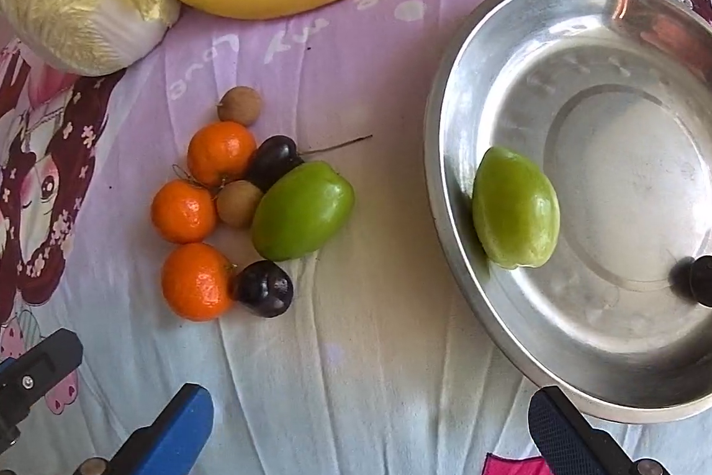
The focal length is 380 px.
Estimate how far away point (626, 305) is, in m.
0.161
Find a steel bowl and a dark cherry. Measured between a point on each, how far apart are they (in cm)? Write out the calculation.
Steel bowl: at (655, 135), depth ≈ 15.8 cm
Dark cherry: at (262, 287), depth ≈ 17.2 cm
Gap in the image plane ≈ 22.5 cm
Depth gap = 17.2 − 15.8 = 1.4 cm
Straight-line distance = √(gap in the image plane² + depth gap²) = √(22.5² + 1.4²) = 22.5 cm
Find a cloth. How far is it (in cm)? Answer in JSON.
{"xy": [369, 449], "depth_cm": 17.8}
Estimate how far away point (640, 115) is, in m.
0.159
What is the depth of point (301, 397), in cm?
18.5
